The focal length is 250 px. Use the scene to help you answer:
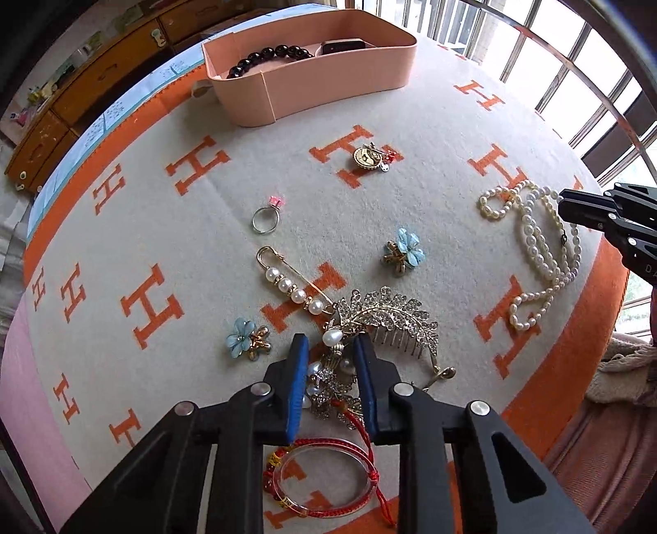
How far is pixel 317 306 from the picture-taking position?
12.8cm

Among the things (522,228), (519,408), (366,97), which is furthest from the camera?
(366,97)

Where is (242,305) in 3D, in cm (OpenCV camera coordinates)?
(-4.7, 1.5, 13.5)

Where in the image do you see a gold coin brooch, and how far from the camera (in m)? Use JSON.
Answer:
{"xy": [370, 158], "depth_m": 0.147}

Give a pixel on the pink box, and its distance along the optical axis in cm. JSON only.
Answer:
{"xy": [312, 82], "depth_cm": 14.2}

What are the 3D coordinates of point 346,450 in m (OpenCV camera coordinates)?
(0.010, 0.091, 0.112)

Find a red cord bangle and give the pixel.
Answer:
[325, 479]

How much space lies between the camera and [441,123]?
15.9 centimetres

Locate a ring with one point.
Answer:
(266,222)

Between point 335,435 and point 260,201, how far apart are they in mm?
143

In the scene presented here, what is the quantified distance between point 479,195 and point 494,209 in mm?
14

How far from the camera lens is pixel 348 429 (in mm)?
117

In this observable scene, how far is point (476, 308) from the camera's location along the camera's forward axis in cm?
12.8

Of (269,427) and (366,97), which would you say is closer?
(269,427)

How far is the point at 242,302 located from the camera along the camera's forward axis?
0.135 meters

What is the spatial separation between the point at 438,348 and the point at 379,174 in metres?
0.111

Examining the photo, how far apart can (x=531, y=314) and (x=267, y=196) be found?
0.618 feet

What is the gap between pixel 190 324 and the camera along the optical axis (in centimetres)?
13.4

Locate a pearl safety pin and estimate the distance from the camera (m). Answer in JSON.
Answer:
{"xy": [294, 286], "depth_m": 0.130}

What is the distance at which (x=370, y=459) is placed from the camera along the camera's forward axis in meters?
0.109

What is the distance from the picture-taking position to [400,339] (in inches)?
4.90

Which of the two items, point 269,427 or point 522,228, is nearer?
point 269,427

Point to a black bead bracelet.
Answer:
[266, 56]
